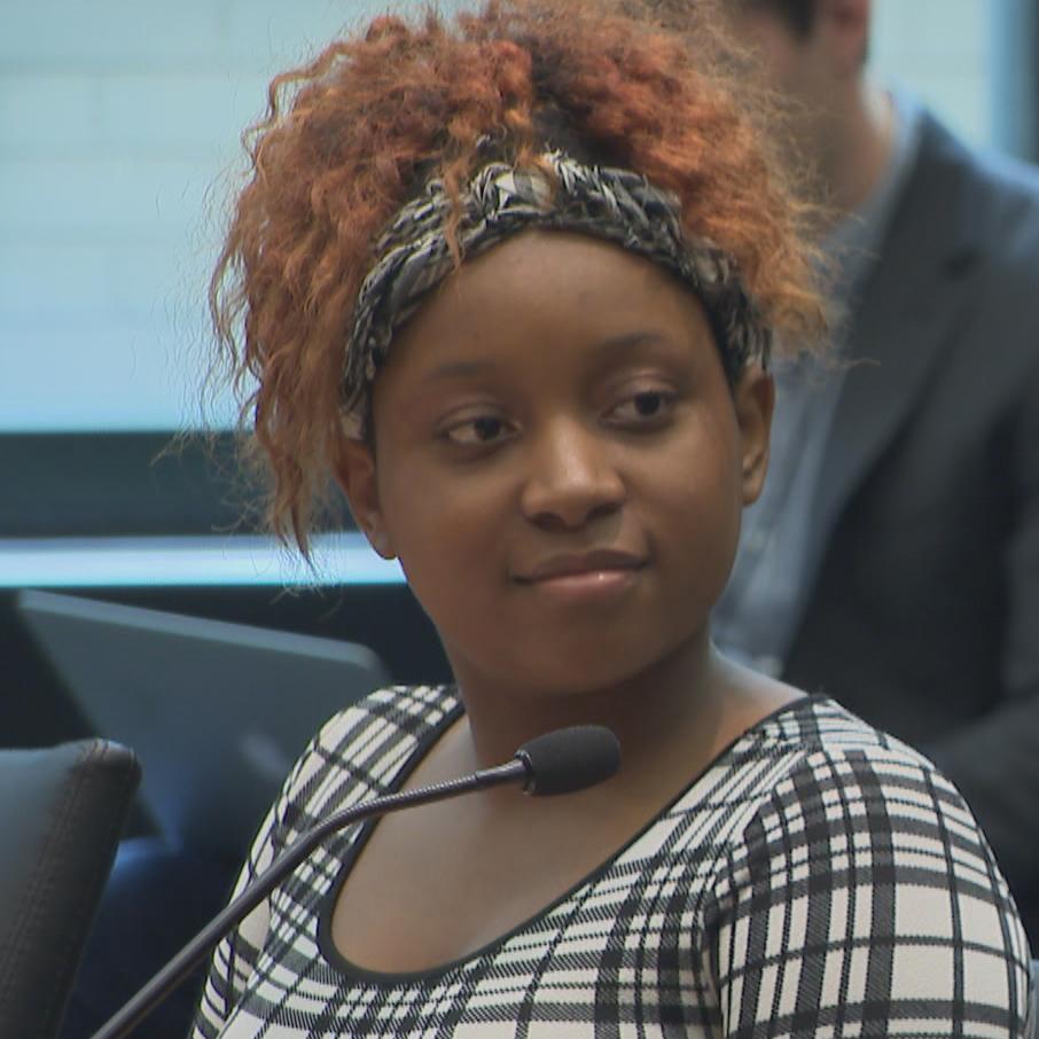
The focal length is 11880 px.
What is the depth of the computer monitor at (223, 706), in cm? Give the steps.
Edges: (21, 621), (386, 682)
True size ≈ 15.0 cm
Size in pixels = √((386 - 21)² + (682 - 621)²) = 370 px
Distance from the camera = focal length × true size / size in pixels = 11880 × 15.0 / 370 = 481.6 cm
